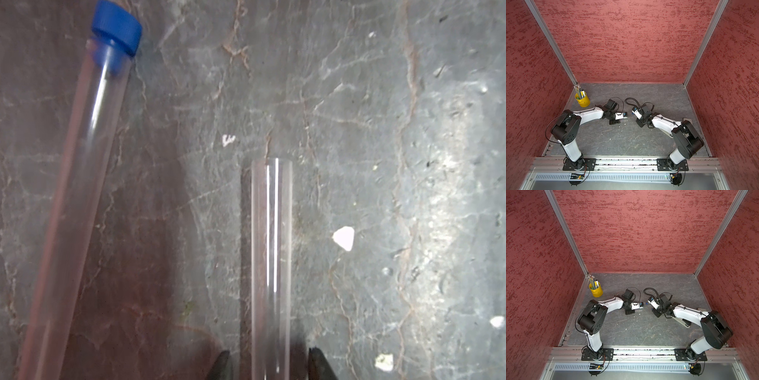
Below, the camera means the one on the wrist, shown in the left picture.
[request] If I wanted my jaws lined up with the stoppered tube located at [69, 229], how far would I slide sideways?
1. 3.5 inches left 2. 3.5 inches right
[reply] 1
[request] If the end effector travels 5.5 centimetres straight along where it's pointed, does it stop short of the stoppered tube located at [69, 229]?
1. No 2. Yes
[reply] 1
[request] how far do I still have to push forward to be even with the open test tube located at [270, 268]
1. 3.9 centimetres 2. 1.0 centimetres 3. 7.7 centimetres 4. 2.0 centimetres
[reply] 4
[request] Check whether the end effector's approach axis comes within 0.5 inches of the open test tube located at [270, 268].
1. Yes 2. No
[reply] 2
